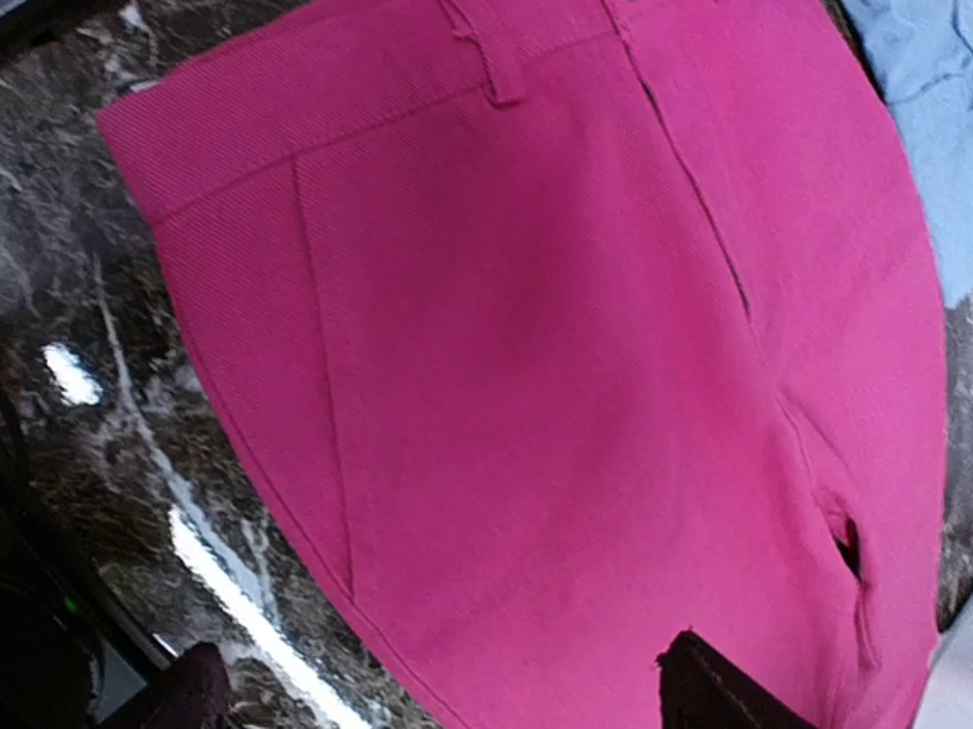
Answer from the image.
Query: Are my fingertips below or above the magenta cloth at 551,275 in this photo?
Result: below
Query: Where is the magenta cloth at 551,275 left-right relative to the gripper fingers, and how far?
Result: right by 0.038 m
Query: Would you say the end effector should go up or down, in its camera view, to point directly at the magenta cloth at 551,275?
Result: up
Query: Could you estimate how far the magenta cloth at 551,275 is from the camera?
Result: 0.196 m
